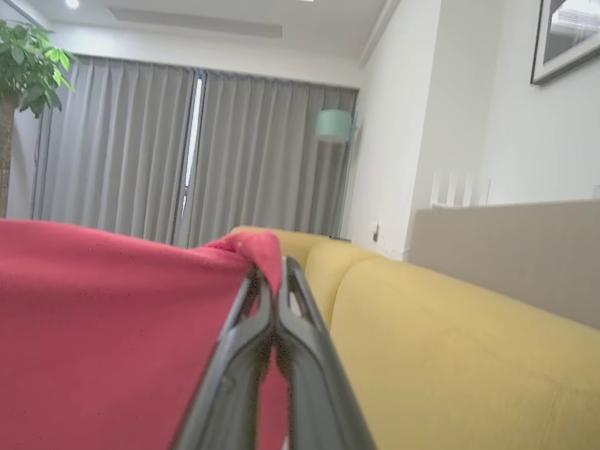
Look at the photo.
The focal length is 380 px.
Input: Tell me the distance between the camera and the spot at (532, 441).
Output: 0.37 metres.
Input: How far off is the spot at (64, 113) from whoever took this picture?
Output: 3.44 metres.
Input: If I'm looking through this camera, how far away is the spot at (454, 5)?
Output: 1.65 metres.
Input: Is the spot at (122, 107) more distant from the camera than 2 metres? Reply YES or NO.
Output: YES.
